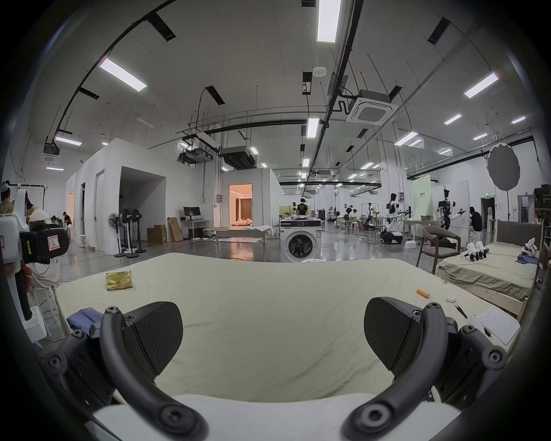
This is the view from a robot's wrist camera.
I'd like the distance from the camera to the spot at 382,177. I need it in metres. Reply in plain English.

The range from the camera to the spot at 382,177 is 6.334 m.

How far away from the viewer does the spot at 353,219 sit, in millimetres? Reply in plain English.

Looking through the camera, the spot at 353,219 is about 7696 mm away.

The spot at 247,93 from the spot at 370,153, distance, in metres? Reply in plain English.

The vector from the spot at 247,93 to the spot at 370,153 has a length of 6.751 m.

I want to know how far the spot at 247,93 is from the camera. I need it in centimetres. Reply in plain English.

In camera coordinates, the spot at 247,93 has a depth of 470.9 cm.

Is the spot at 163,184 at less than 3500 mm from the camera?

no

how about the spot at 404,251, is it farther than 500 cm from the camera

no

